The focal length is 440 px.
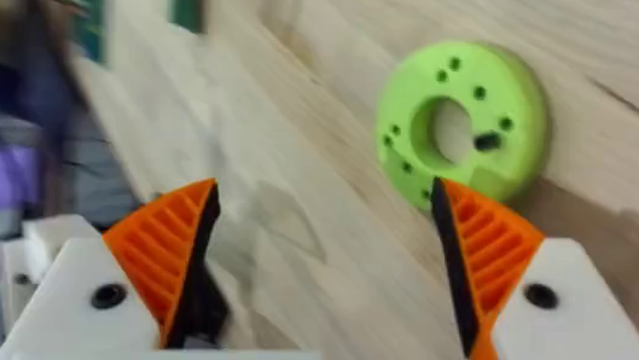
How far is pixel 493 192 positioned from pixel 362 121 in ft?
0.35

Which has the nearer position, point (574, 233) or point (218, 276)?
point (574, 233)

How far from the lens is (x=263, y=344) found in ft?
1.41

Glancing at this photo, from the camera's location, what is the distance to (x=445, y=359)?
274mm

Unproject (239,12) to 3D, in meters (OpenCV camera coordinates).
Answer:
(-0.070, -0.146, 0.388)

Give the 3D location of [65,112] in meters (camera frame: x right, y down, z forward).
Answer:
(-0.553, -0.146, 0.966)

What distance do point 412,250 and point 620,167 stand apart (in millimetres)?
125

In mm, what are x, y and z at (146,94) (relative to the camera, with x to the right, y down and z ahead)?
(-226, -112, 581)

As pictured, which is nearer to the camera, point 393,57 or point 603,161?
point 603,161

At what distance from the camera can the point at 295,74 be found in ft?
1.12

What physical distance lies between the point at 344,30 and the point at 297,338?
10.21 inches

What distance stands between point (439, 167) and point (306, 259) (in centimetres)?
16.2

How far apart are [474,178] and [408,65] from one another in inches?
2.71

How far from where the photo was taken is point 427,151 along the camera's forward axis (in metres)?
0.25

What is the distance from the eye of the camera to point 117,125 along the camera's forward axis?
0.68 metres

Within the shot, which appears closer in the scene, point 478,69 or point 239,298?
point 478,69

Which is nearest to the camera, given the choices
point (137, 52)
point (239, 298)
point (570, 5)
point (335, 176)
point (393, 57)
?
point (570, 5)

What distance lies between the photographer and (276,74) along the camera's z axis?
360mm

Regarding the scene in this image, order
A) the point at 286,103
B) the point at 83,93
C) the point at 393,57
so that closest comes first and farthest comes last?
the point at 393,57 < the point at 286,103 < the point at 83,93

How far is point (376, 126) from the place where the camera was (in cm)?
28.5

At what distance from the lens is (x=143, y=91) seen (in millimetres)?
588

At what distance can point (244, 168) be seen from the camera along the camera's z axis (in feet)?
1.36

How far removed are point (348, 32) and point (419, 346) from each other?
0.693 feet
